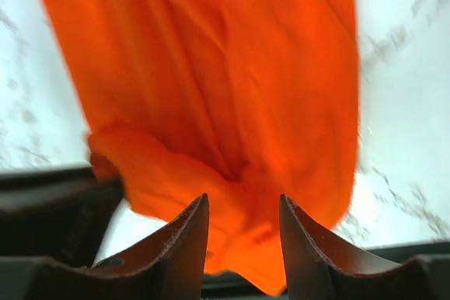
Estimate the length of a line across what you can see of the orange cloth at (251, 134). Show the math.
True size ≈ 18.9 cm
Edges: (91, 134), (356, 134)
Apparent size = 356 − 91 = 265 px
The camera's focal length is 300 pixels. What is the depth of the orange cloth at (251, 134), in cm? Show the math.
Distance = focal length × true size ÷ apparent size = 300 × 18.9 ÷ 265 = 21.4 cm
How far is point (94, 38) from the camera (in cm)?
23.3
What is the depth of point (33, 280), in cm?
3.3
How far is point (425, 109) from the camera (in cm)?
21.5
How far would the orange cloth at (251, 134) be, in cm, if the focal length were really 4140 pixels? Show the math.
Distance = focal length × true size ÷ apparent size = 4140 × 18.9 ÷ 265 = 295.3 cm
